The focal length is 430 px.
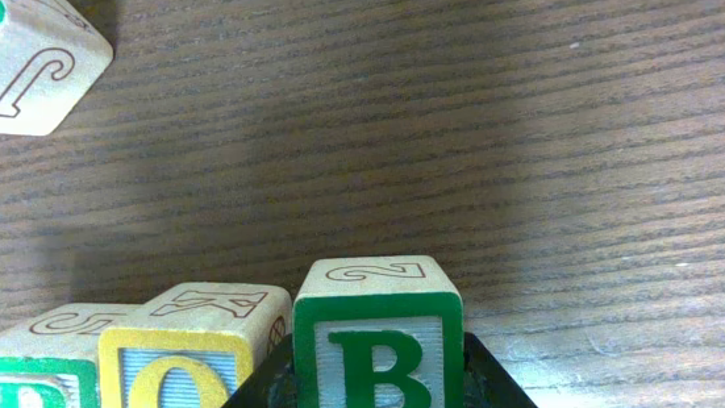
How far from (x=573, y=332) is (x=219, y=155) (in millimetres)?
98

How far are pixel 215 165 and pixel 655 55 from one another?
107 mm

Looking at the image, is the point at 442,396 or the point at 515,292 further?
the point at 515,292

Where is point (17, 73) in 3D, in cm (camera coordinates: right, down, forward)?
(-6.9, -2.6, 8.6)

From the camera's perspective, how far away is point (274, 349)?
8.7 cm

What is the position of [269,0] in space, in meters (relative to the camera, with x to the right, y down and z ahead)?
(-0.022, -0.048, 0.101)

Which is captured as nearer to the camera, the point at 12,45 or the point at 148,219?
the point at 12,45

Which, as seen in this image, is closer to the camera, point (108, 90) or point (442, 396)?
point (442, 396)

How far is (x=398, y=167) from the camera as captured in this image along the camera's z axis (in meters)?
0.103

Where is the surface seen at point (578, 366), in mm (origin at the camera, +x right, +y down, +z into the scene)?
(54, 41, 105)

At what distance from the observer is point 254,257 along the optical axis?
4.24 inches

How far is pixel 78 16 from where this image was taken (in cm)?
10.1

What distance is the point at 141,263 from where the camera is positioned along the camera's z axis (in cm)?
11.0

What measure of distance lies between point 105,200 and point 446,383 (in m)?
0.093

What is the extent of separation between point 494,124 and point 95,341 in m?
0.099

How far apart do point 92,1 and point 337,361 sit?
0.102 metres

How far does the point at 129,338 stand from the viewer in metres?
0.082

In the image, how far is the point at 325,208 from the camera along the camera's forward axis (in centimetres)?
10.5

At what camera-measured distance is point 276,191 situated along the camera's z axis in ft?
0.347

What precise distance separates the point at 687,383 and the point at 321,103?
114 mm

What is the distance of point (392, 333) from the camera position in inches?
2.99
